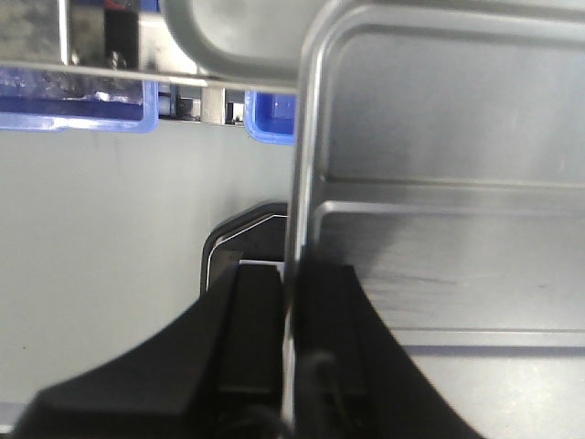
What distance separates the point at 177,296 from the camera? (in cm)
Roughly 95.5 cm
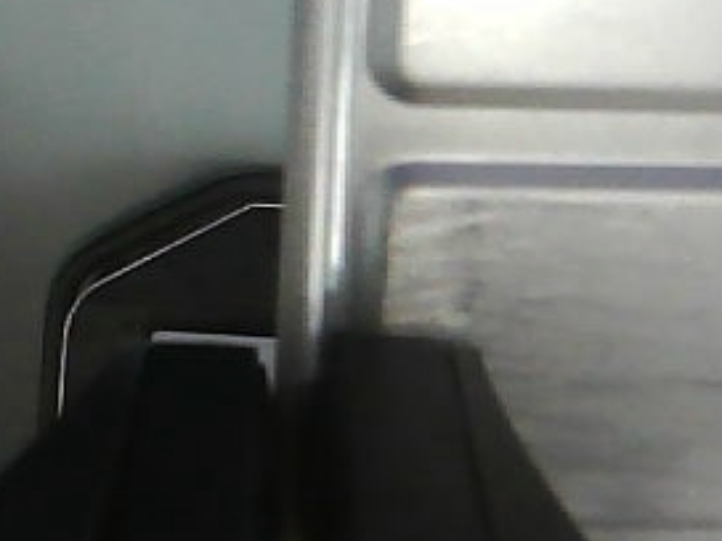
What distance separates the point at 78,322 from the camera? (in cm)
Roughly 94.5 cm
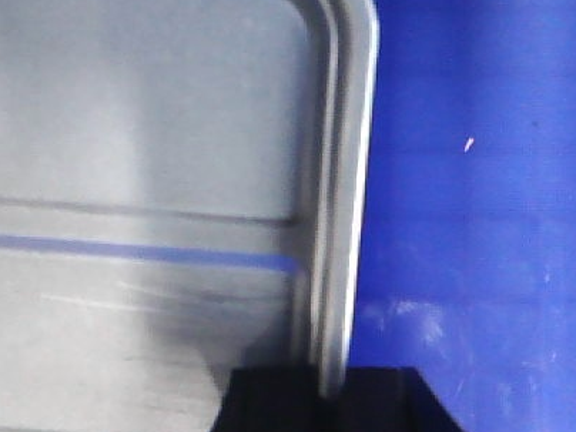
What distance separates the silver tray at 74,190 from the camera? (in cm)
Roughly 12.3 cm
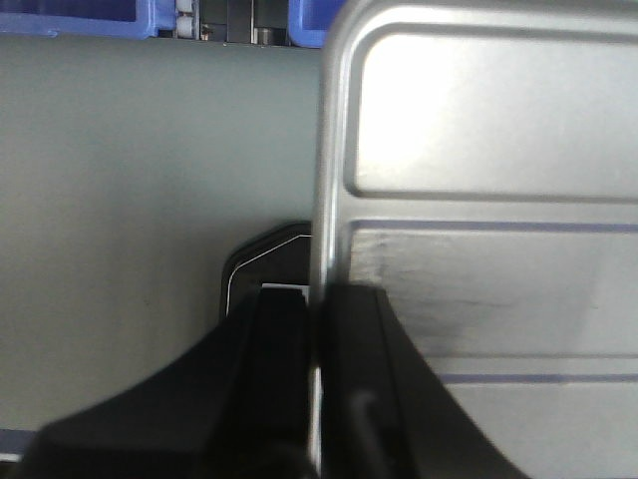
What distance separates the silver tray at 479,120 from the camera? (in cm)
Roughly 11.3 cm
